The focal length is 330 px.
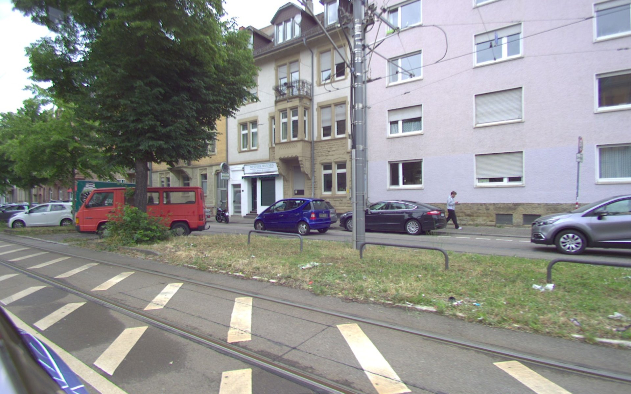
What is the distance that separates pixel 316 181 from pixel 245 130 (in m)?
8.53

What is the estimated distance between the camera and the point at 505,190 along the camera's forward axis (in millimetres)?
15357

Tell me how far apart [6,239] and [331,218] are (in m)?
14.1

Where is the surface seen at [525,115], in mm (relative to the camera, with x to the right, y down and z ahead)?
(9754, -3573, 14926)

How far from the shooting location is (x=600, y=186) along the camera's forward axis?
1344 cm

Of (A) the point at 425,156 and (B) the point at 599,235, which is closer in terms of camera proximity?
(B) the point at 599,235

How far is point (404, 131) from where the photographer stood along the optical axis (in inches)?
727

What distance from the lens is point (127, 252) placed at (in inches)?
360

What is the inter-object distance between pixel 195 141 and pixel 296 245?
17.0 ft

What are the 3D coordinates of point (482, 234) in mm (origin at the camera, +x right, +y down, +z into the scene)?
(7177, 1575, 13696)

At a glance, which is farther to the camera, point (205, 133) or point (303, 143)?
point (303, 143)

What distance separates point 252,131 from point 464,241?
18.3m

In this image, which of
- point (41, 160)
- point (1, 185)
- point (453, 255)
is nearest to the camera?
point (453, 255)

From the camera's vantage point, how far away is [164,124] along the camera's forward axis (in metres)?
11.0

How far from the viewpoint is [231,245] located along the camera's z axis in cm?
926

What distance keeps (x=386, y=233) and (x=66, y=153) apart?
17.5 metres

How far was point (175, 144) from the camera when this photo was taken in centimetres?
1083

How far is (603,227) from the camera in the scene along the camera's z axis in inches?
317

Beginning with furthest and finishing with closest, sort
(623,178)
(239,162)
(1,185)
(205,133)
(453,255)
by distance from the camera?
1. (1,185)
2. (239,162)
3. (623,178)
4. (205,133)
5. (453,255)

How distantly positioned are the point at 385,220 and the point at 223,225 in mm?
11015

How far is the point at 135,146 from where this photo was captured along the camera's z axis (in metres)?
10.5

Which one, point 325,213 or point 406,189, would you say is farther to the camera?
point 406,189

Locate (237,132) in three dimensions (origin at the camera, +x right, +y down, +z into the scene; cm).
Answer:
(-584, -491, 2612)
